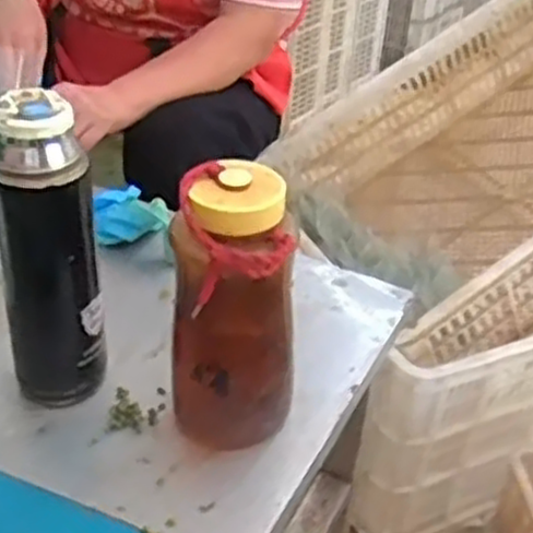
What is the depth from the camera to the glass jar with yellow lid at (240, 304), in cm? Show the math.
Edge pixels: (233, 159), (233, 450)
Physical size across the line of sight ~ 20.3 cm
Size in pixels = 450 - 159 = 291 px
Focal length ~ 830 px
Depth = focal length * physical size / size in pixels = 830 * 20.3 / 291 = 57.9 cm
